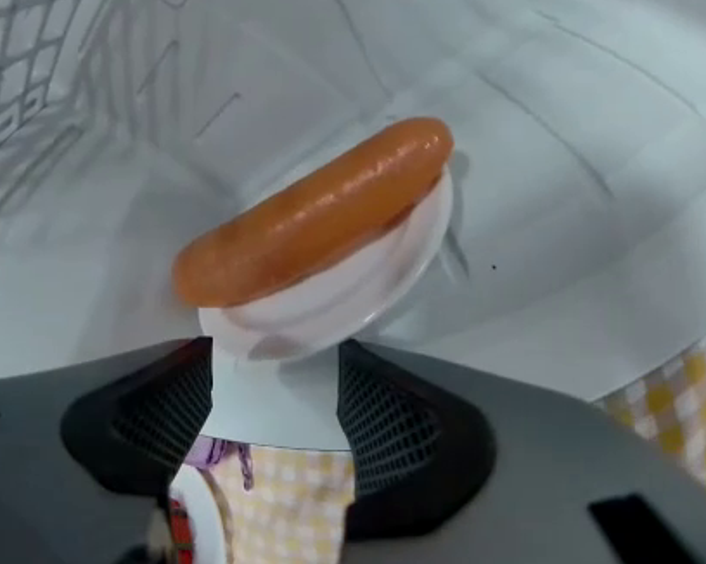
Give the range difference of the plate seen at column 329, row 279 relative to the sausage seen at column 319, row 206. A rough figure will do. Answer in a sentence.
The gap is 24 mm.
What's the distance from my viewpoint to pixel column 289, row 25? A rough figure will do. Tell me briefly.
Maybe 107 mm.
I need the actual distance from the sausage seen at column 319, row 206 to the plate seen at column 329, row 279, not the on-screen one. A rough figure will do. Tell me briefly.
40 mm or so.
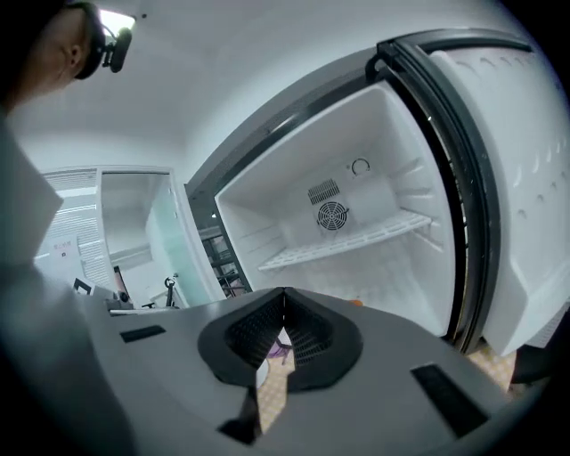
Give the range difference of pixel column 169, row 271 relative to pixel column 264, row 236. A rough figure will do. Answer in a sentence.
The gap is 1176 mm.
What's the distance from my viewpoint to pixel column 173, row 187? A rough figure will do. Tell me briefly.
Maybe 1406 mm.
I need the actual distance from pixel column 376, row 157 to pixel column 223, row 215, not the on-screen one. A rough figure will do. Tell me briefly.
382 mm or so.
